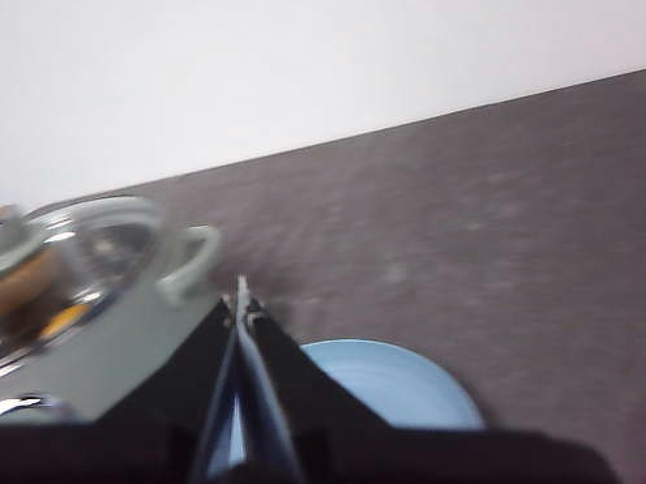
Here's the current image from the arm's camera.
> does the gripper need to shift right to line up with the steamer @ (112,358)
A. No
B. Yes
A. No
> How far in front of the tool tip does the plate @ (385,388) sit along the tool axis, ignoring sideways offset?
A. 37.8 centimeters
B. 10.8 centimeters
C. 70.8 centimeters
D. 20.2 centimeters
D. 20.2 centimeters
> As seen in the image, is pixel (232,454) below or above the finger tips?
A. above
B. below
B. below
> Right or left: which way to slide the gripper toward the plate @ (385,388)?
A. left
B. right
B. right
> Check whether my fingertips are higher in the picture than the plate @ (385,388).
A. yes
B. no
A. yes
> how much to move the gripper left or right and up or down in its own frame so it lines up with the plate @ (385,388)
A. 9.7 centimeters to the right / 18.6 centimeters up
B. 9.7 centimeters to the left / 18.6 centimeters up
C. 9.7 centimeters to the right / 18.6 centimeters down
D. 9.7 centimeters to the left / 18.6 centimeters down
C. 9.7 centimeters to the right / 18.6 centimeters down
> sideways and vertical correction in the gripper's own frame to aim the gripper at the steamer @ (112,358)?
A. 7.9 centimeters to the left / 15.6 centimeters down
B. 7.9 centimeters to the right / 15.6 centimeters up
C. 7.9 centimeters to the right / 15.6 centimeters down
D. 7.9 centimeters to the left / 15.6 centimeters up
A. 7.9 centimeters to the left / 15.6 centimeters down
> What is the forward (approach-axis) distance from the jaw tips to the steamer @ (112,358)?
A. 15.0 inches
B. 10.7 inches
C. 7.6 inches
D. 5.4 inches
C. 7.6 inches
